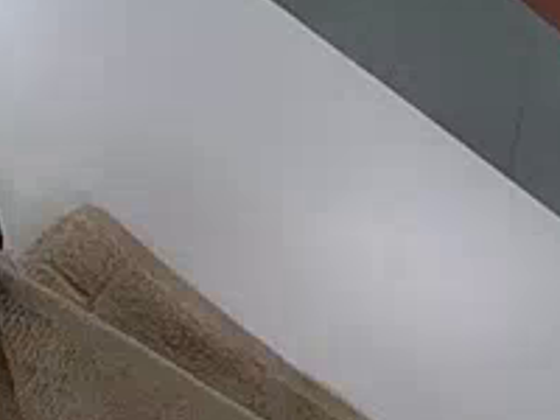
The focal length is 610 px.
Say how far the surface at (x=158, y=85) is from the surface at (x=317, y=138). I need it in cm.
10.3
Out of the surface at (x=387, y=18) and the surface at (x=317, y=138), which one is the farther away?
surface at (x=387, y=18)
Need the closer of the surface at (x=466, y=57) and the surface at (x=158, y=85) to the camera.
surface at (x=158, y=85)
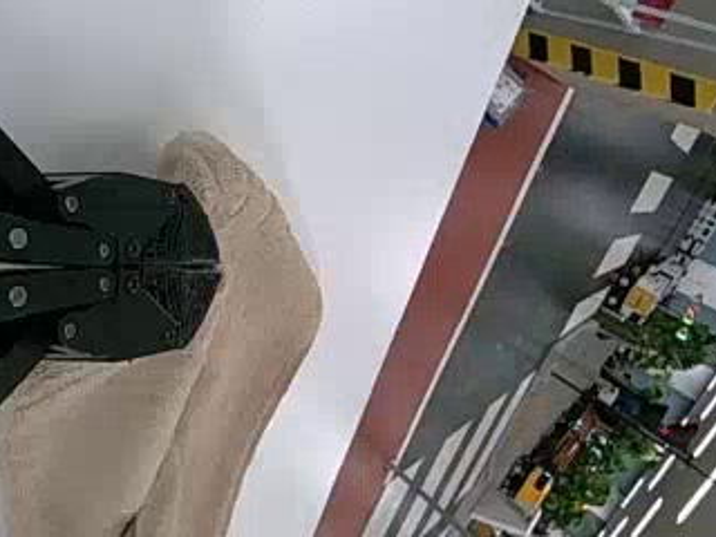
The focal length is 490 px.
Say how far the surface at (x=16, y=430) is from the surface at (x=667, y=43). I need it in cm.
201.7
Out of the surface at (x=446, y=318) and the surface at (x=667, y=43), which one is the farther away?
surface at (x=446, y=318)
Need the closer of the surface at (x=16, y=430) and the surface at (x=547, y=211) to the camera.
surface at (x=16, y=430)
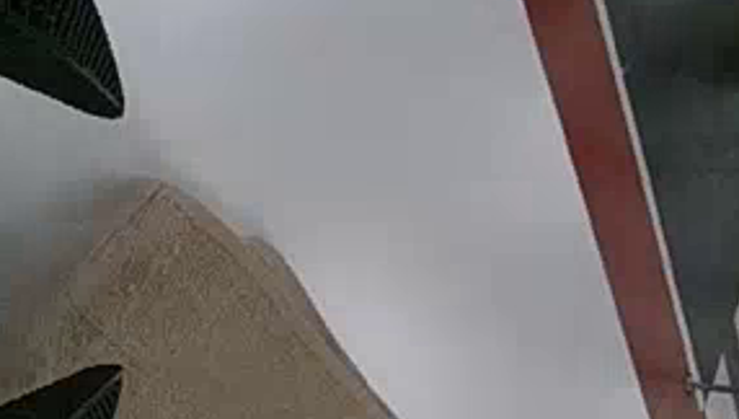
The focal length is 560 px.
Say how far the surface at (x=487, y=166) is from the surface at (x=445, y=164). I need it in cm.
5.1
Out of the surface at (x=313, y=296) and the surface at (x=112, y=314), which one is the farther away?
surface at (x=313, y=296)
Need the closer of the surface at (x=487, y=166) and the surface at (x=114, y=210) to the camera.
surface at (x=114, y=210)
